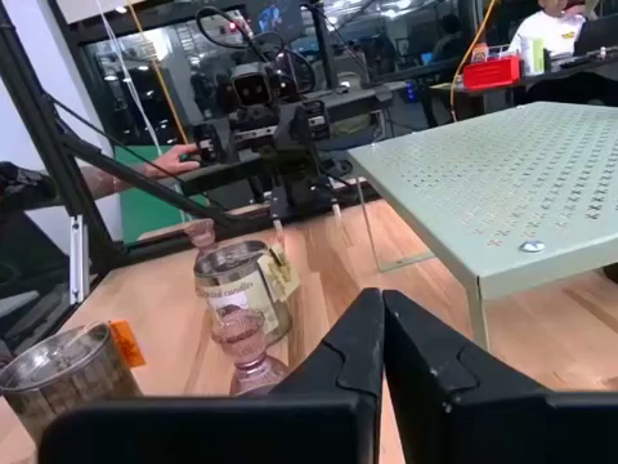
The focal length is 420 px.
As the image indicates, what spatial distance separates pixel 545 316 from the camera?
34.9 cm

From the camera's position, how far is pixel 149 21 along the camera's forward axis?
339.6cm

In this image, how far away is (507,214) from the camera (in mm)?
201

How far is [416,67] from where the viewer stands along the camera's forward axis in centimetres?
318.6

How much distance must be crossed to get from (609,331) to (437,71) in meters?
3.147

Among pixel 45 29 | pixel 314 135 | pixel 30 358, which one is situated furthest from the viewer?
pixel 45 29

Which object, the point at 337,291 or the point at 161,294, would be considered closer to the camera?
the point at 337,291

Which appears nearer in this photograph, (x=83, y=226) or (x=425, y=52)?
(x=83, y=226)

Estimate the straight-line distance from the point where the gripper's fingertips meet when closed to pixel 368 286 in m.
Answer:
0.380

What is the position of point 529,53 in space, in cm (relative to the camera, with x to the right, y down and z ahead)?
(123.8, -99.9, 223.3)

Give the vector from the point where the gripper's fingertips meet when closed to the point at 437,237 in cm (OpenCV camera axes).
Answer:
(4.3, -1.6, 9.0)

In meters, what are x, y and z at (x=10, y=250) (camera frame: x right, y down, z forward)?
(-0.576, 0.037, 0.856)

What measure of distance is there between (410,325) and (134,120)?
3.878m

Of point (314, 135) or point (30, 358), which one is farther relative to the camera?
point (314, 135)

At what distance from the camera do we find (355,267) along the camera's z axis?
531 mm

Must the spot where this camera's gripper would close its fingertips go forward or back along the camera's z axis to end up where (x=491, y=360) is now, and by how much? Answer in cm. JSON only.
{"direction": "back", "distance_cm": 4.3}

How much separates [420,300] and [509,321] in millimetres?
93

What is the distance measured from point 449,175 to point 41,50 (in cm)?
259.9

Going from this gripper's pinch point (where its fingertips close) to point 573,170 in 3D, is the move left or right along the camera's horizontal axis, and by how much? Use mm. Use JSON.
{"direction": "right", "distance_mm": 136}

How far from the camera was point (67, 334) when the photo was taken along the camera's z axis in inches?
13.86

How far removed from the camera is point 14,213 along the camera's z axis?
0.853 metres

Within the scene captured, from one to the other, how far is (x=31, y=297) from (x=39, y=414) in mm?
588

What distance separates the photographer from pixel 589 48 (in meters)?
2.140

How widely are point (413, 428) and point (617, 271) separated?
1.289 feet

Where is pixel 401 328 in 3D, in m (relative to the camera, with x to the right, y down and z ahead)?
(0.018, 0.019, 0.081)

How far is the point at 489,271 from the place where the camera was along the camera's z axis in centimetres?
16.0

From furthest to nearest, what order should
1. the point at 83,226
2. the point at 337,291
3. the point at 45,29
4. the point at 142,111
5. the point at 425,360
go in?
1. the point at 142,111
2. the point at 45,29
3. the point at 83,226
4. the point at 337,291
5. the point at 425,360
